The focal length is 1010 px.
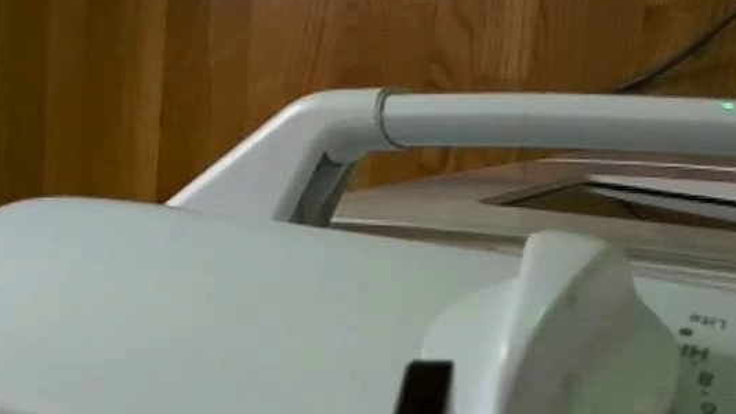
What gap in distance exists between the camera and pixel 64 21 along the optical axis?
4.543 ft

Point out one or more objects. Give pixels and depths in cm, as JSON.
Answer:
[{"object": "stove", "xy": [127, 294], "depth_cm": 24.9}]

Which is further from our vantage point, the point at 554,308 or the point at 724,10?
the point at 724,10

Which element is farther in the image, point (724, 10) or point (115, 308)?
point (724, 10)

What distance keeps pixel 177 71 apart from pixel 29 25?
234mm

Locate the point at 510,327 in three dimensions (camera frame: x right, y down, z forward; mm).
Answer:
(26, 22, 181)

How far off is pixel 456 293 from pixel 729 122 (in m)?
0.094

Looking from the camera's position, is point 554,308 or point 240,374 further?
point 240,374

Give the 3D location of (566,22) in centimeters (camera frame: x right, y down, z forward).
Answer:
(21.2, -19.5, 107.7)

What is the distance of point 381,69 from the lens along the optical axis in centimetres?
118.2

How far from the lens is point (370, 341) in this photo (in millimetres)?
223

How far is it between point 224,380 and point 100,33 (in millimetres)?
1208

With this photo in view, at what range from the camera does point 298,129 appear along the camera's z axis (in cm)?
32.1

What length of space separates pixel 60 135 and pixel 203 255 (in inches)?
47.31

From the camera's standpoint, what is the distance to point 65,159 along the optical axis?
140.5 centimetres

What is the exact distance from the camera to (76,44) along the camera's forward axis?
1379 mm

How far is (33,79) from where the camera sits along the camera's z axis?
55.74 inches

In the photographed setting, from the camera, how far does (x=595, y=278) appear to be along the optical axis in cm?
18.9
